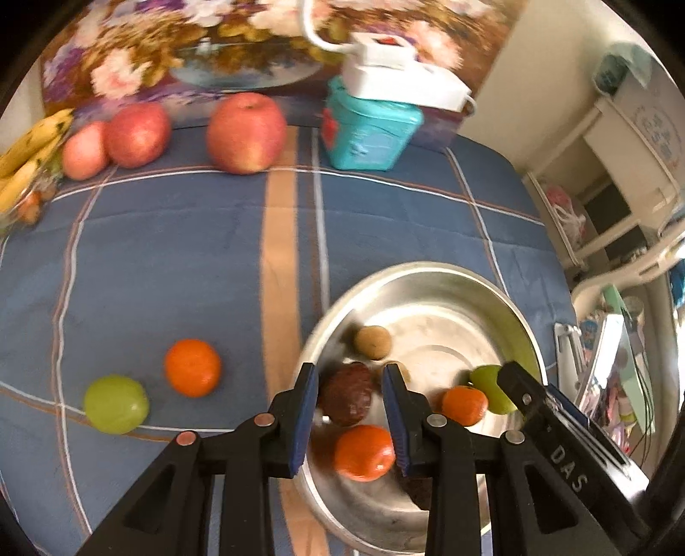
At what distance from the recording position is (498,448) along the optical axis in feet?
0.209

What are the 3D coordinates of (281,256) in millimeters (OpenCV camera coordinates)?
(-48, -32, 187)

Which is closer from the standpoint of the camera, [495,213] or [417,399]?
[417,399]

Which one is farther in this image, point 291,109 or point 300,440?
point 291,109

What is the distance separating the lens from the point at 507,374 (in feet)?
0.451

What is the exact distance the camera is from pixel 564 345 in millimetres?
256

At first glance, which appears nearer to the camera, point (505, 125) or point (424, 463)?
point (424, 463)

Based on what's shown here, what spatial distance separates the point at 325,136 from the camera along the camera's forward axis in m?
0.235

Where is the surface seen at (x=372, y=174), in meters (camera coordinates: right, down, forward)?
(0.027, -0.131, 0.251)

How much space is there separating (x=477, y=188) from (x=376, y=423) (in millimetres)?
316

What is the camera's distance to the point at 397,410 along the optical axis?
8.6 centimetres

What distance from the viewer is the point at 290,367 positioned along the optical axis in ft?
0.553

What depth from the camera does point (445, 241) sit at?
0.245 meters

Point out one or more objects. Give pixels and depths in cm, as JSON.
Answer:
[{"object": "blue plaid cloth", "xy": [171, 257], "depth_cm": 16.5}]

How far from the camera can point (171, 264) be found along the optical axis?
0.163 m

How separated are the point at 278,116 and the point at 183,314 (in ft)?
0.581

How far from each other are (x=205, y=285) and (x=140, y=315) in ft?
0.186

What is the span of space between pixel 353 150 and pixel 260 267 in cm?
14.1
